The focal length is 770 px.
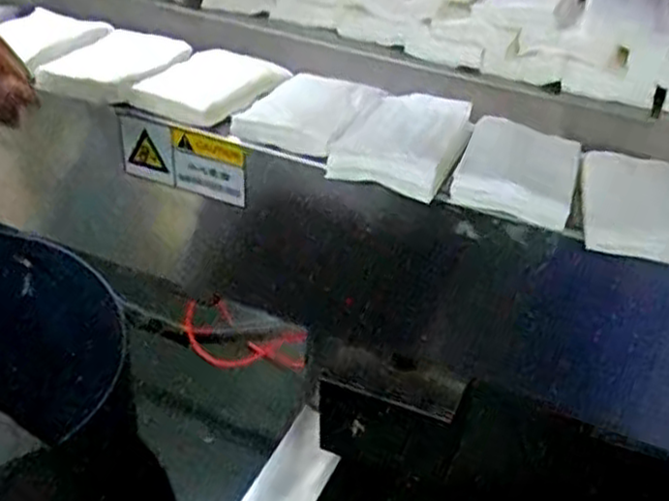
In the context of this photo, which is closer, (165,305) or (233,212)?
(233,212)

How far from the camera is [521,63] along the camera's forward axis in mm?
643

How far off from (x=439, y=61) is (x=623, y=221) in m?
0.265

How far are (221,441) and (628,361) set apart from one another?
3.691 feet

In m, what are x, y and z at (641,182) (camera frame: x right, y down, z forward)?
(0.182, -0.041, 0.451)

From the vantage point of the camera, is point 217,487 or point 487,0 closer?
point 487,0

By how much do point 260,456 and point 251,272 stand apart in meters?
0.960

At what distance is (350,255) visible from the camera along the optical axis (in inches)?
21.04

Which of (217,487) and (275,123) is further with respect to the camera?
(217,487)

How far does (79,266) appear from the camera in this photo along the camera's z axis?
1.172 m

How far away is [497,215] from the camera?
1.522 feet

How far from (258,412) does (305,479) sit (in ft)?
0.806

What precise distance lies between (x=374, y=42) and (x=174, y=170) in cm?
23.9

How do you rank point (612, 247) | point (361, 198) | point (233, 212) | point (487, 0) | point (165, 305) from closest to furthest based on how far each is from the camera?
1. point (612, 247)
2. point (361, 198)
3. point (233, 212)
4. point (487, 0)
5. point (165, 305)

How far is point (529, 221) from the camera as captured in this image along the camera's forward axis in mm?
459

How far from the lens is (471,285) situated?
0.502 meters

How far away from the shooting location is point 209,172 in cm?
56.0

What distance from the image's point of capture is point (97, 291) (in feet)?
3.792

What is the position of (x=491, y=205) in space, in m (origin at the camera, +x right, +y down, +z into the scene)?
(0.094, -0.027, 0.462)

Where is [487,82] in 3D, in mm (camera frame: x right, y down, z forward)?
(127, -140, 640)

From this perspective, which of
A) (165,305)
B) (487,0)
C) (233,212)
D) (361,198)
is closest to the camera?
(361,198)

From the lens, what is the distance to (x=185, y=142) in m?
0.557

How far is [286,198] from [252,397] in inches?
38.85
